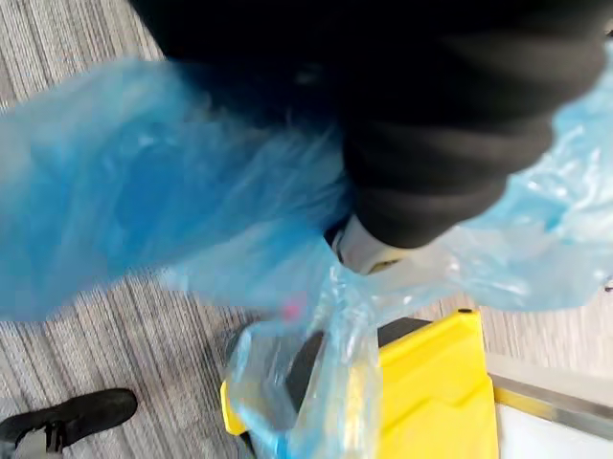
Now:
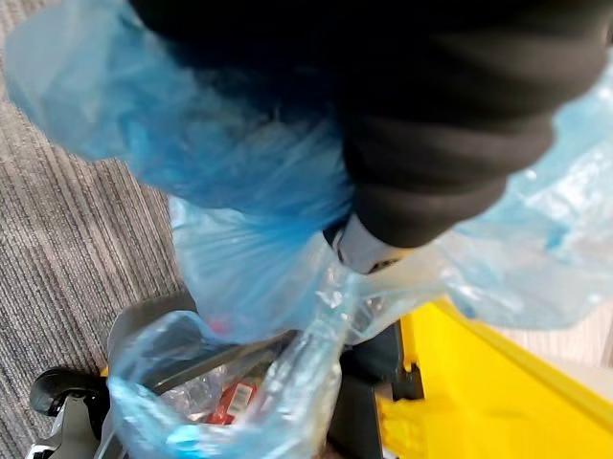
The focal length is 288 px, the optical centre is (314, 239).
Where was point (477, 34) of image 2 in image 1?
on the gripper
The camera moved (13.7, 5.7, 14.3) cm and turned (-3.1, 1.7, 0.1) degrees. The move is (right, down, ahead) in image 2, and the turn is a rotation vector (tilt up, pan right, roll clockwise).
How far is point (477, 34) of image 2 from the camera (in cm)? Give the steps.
In image 1: it moves with the camera, so can't triangulate
Depth ≈ 4.1 cm
